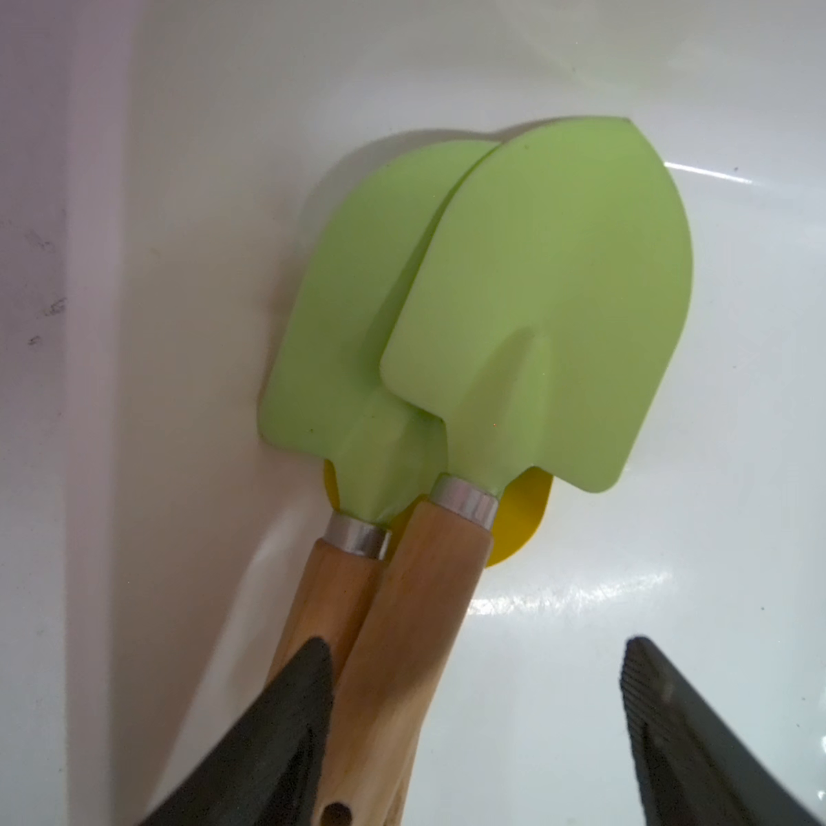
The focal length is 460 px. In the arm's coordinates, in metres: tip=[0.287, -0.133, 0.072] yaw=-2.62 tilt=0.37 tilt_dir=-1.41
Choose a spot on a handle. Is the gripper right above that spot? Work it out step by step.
Handle: at (420, 604)
Spot straight below the gripper: (465, 613)
Error right in the image ≈ -0.011 m
Error up in the image ≈ 0.004 m
Image right, in the arm's axes = (cos(yaw), sin(yaw)) = (cos(-2.62), sin(-2.62)) = (-0.867, -0.498)
Image up, in the arm's axes = (-sin(yaw), cos(yaw)) = (0.498, -0.867)
Move = error right · image right + error up · image up = -0.011 · (-0.867, -0.498) + 0.004 · (0.498, -0.867) = (0.012, 0.002) m
Target = tip + move = (0.287, -0.133) + (0.012, 0.002) = (0.299, -0.131) m
Length of the move = √(0.012² + 0.002²) = 0.012 m
Lined up (within 0.02 m)? 0.012 < 0.02, so yes
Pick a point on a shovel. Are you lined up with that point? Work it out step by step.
Shovel: at (539, 322)
Spot straight below the gripper: (465, 613)
Error right in the image ≈ 0.022 m
Error up in the image ≈ 0.068 m
Image right, in the arm's axes = (cos(yaw), sin(yaw)) = (cos(-2.62), sin(-2.62)) = (-0.867, -0.498)
Image up, in the arm's axes = (-sin(yaw), cos(yaw)) = (0.498, -0.867)
Move = error right · image right + error up · image up = 0.022 · (-0.867, -0.498) + 0.068 · (0.498, -0.867) = (0.015, -0.070) m
Target = tip + move = (0.287, -0.133) + (0.015, -0.070) = (0.302, -0.203) m
Length of the move = √(0.015² + (-0.070)²) = 0.072 m
Lined up (within 0.02 m)? 0.072 ≥ 0.02, so no
